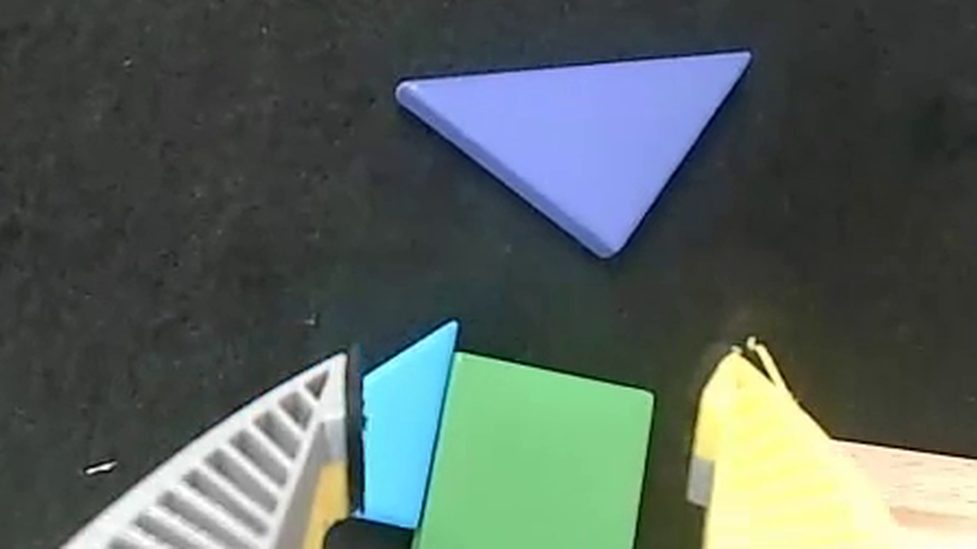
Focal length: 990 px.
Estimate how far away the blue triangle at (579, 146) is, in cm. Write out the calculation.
Actual span ≈ 3.2 cm
Edges: (572, 66), (588, 249)
Apparent span = √((588 − 572)² + (249 − 66)²) = 184 px
Depth = focal length × actual span / apparent span = 990 × 3.2 / 184 = 17.2 cm
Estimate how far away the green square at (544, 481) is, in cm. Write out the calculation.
Actual span ≈ 3.4 cm
Edges: (434, 460), (640, 501)
Apparent span = √((640 − 434)² + (501 − 460)²) = 210 px
Depth = focal length × actual span / apparent span = 990 × 3.4 / 210 = 16.0 cm
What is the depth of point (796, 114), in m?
0.186
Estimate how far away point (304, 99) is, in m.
0.173
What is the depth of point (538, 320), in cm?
17.2
